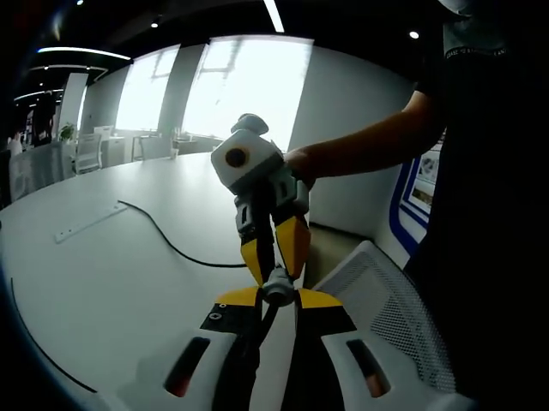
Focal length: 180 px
> checking depth order, the surface at (383, 309) or the surface at (280, 94) nearer the camera? Use a full sentence.
In the depth comparison of the surface at (383, 309) and the surface at (280, 94), the closer one is the surface at (383, 309).
> Report the depth value at the surface at (165, 151). Use a full sentence.
The estimated depth of the surface at (165, 151) from the camera is 4.4 feet.
> When you look at this picture and think about how far things are from the camera, which would you say is nearer, the surface at (188, 190) or the surface at (236, 112)? Use a full sentence.
Looking at the surface at (188, 190) and the surface at (236, 112), the camera sits closer to the surface at (188, 190).
> How far off is the surface at (339, 245) from whoever took this picture? Use a full sentence.
The camera's distance to the surface at (339, 245) comes out to 7.6 feet.
> Quick one: depth of the surface at (190, 81)? Use a full sentence.
The surface at (190, 81) sits 7.6 feet from the camera.
